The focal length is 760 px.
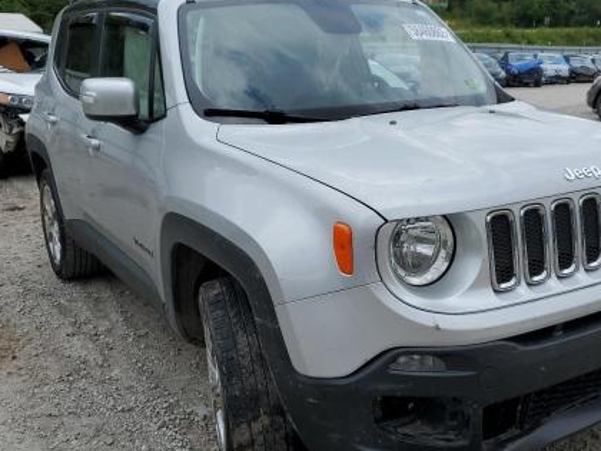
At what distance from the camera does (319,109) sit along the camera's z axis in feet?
10.6

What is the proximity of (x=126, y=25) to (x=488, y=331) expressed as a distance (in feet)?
8.61

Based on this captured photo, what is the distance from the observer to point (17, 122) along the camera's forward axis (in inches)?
351

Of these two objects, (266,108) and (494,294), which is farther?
(266,108)

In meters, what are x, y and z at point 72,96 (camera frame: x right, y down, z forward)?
(-1.35, -0.77, 4.64)

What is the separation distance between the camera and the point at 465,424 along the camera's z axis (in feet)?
7.67

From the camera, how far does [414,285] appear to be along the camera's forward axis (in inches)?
91.2

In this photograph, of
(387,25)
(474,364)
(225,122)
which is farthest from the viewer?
(387,25)

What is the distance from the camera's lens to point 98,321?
190 inches

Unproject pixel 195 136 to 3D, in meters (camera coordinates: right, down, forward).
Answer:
(-0.42, -0.36, 3.08)

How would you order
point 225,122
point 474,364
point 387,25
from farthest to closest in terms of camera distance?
1. point 387,25
2. point 225,122
3. point 474,364

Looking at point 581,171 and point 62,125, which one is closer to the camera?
point 581,171

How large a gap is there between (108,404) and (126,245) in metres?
0.78

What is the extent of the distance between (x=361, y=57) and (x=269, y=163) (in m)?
1.14

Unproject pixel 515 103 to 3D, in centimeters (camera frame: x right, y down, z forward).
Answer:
(109, -61, 375)

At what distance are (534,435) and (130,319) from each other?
9.80 feet

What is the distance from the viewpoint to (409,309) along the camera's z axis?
88.5 inches

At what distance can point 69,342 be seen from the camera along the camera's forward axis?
4.54 metres

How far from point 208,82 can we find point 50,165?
2.18 m

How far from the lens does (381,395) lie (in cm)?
233

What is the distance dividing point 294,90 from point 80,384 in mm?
1915

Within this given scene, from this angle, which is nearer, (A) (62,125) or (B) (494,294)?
(B) (494,294)

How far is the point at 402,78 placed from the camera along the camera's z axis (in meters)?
3.61
